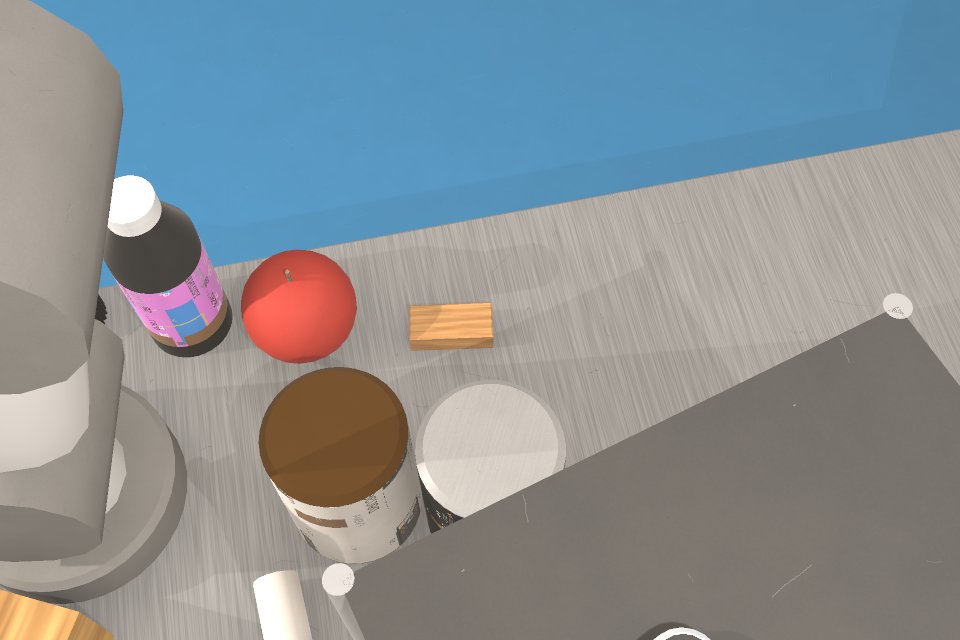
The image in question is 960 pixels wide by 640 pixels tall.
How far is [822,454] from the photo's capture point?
1.068ft

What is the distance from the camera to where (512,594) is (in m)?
0.308

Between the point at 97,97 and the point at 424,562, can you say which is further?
the point at 97,97

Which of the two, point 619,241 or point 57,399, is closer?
point 57,399

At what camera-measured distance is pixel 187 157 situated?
5.502 ft

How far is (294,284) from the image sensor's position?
0.636 meters

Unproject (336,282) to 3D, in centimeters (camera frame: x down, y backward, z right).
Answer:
(-2.2, -64.8, -8.4)

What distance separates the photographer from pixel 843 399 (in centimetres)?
33.4

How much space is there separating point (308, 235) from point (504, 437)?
1.114 m

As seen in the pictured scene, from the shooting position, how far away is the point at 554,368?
2.226ft

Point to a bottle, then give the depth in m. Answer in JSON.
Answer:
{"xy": [164, 270], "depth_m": 0.602}

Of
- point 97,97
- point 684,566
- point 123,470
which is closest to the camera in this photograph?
point 684,566

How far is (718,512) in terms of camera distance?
0.318m

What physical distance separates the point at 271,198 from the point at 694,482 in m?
1.387

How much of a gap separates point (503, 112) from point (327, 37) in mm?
322

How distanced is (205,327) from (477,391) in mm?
202

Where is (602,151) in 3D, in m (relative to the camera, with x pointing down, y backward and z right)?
(-0.254, -1.667, 0.185)

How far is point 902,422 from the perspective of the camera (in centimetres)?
33.0

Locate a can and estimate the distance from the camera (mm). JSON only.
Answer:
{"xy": [484, 448], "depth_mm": 538}
